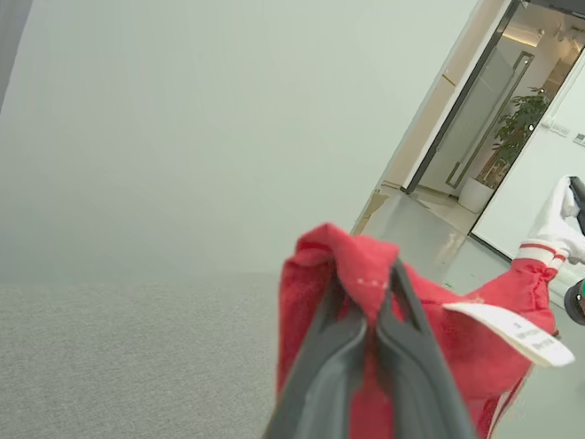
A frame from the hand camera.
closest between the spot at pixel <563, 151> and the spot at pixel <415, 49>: The spot at pixel <415, 49>
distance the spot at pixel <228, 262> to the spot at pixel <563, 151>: 318 cm
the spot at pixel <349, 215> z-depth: 133 cm
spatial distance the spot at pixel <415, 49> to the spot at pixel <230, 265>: 76 cm
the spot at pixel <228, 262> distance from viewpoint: 115 cm
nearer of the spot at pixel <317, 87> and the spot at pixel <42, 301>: The spot at pixel <42, 301>
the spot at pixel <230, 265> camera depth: 116 cm
